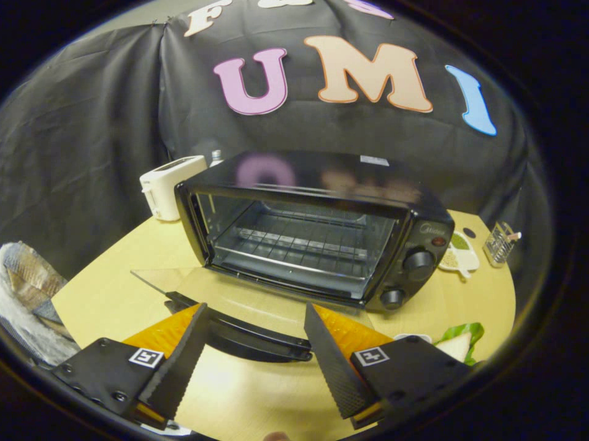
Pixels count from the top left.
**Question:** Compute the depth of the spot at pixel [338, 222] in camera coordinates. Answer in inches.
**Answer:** 16.1 in

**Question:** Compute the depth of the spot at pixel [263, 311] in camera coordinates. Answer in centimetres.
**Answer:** 27.0 cm

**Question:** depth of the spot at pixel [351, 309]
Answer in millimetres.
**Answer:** 271 mm

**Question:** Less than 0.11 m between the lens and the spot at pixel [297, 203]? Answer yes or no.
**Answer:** no

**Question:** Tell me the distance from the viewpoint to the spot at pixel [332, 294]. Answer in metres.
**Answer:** 0.261 m

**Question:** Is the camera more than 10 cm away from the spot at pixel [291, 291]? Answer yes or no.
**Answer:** yes

